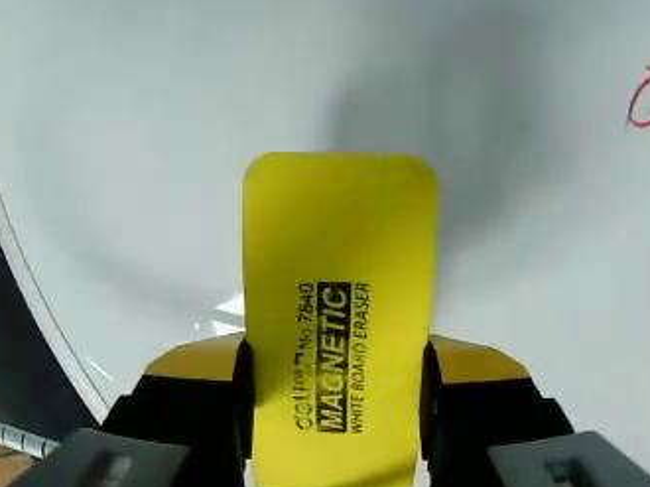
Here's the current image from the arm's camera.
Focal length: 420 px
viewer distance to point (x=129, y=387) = 21.1 cm.
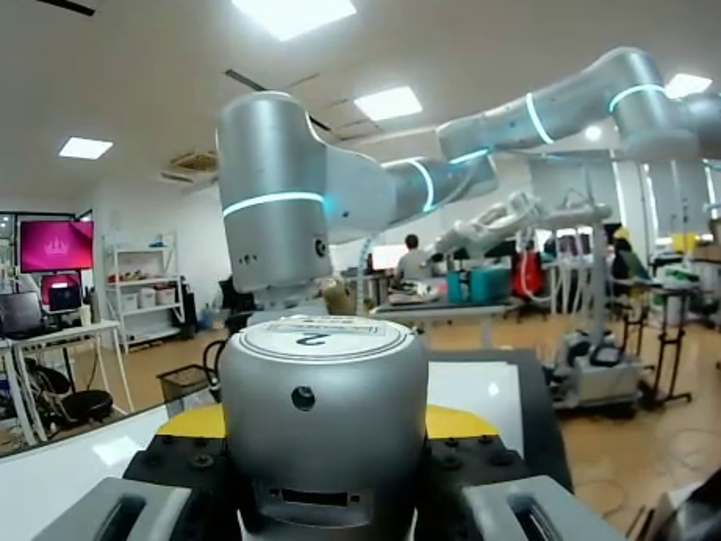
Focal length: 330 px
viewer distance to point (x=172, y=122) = 276.2 cm.
